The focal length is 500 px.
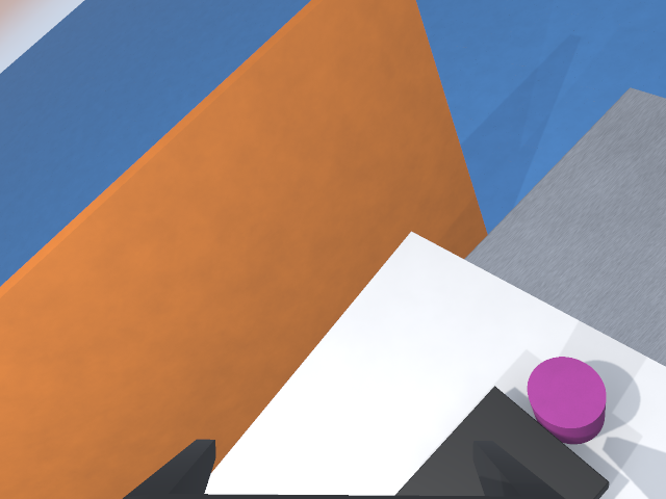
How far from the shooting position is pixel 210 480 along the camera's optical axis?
50.8 centimetres

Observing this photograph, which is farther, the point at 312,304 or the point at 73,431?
the point at 312,304

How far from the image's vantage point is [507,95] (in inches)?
63.09

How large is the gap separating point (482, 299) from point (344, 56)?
0.420 meters

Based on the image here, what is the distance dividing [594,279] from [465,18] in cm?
171.4

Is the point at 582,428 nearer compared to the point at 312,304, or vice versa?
the point at 582,428

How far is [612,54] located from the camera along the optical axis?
59.63 inches

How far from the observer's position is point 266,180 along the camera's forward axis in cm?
74.7

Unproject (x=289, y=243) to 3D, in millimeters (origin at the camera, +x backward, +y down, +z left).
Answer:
(-845, -10, 73)

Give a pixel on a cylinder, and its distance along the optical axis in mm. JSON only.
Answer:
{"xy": [567, 399], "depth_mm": 364}

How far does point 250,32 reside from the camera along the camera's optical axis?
251.5 centimetres

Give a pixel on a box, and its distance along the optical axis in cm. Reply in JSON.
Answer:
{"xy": [514, 439], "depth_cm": 38.5}

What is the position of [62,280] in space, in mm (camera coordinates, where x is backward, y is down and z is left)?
(-634, 39, 345)

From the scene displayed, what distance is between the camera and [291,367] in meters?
1.034

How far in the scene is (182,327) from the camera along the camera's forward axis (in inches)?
31.38

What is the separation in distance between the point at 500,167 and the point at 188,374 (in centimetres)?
106.4

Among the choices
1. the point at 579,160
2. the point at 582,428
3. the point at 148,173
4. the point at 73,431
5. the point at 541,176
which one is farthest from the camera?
the point at 541,176

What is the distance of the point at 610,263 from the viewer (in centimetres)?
45.7

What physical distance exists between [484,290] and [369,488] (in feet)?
0.703
